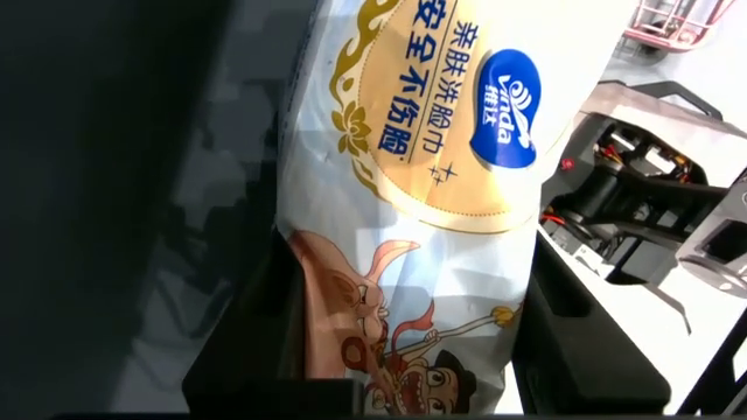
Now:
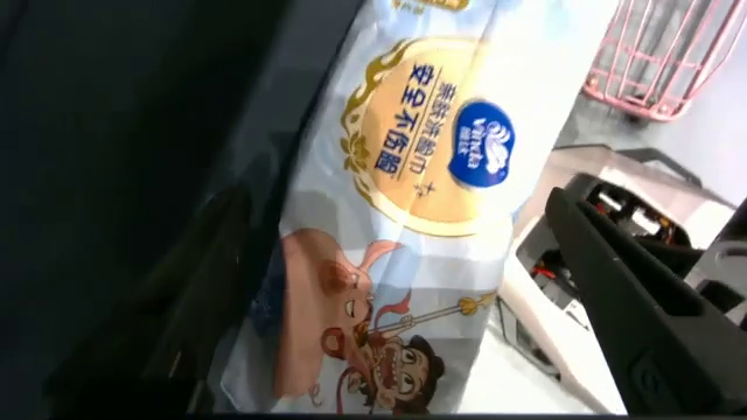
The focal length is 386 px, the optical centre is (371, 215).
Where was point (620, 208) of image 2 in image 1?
[633, 148]
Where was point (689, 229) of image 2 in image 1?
[706, 167]
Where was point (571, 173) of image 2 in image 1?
[583, 112]
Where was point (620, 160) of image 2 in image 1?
[635, 97]
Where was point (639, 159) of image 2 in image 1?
[655, 94]
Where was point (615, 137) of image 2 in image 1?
[630, 71]
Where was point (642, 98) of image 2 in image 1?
[661, 26]
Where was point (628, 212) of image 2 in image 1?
[642, 152]
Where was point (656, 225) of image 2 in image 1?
[671, 164]
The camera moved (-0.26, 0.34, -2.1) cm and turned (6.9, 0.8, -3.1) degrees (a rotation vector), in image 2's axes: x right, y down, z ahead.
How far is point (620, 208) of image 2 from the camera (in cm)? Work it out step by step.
Same point in image 1: (633, 148)
Lens distortion: small
With the camera's turn undone = (633, 148) rotated by (-6.9, -0.8, 3.1) degrees = (624, 209)
Parallax in x = 624 - 620 = 4 px, too small to triangulate
Estimated depth ≈ 87.3 cm
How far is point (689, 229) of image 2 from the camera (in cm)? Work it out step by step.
Same point in image 1: (706, 167)
Lens distortion: small
With the camera's turn undone = (706, 167) rotated by (-6.9, -0.8, 3.1) degrees = (696, 232)
Parallax in x = 696 - 689 = 7 px, too small to triangulate
Estimated depth ≈ 87.4 cm
